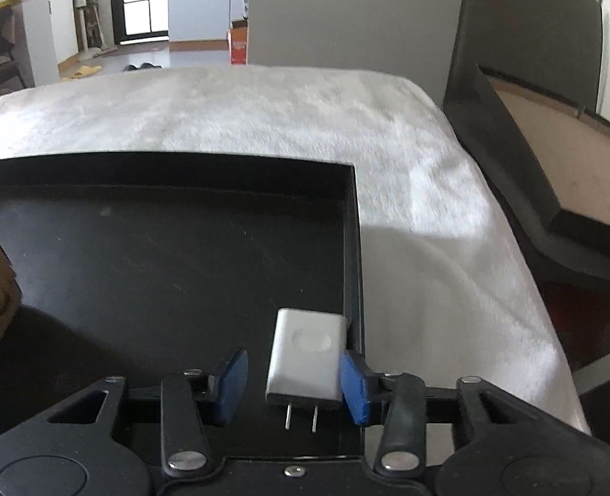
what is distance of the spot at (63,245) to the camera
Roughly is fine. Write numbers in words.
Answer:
Nine inches
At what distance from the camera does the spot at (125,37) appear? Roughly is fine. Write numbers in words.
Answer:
One hundred one inches
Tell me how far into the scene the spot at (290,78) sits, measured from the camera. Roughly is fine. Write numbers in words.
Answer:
Twenty inches
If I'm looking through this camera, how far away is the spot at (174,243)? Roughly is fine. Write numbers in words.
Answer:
Nine inches
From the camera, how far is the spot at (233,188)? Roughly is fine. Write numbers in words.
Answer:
Eleven inches
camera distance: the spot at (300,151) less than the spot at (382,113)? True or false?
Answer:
True
